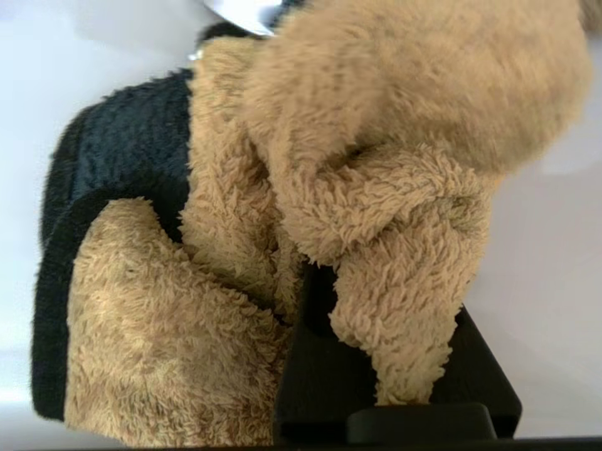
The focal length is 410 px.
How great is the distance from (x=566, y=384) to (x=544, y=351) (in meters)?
0.014

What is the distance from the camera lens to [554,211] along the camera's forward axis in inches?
4.37

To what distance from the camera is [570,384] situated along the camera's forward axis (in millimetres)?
119

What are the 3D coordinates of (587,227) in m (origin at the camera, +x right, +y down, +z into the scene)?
(0.084, 0.001, 0.111)

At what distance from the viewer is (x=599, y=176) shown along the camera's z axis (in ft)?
0.353

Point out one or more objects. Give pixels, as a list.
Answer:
- mustard towel (309, 187)

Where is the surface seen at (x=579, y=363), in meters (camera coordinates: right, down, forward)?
(0.087, 0.043, 0.118)

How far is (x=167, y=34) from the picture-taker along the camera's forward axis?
0.106 meters

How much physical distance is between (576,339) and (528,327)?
0.016 metres

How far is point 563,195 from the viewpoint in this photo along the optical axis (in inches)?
4.32

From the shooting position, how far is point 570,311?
11.6 cm

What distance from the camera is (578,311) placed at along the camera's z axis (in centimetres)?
11.5

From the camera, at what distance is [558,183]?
0.359ft
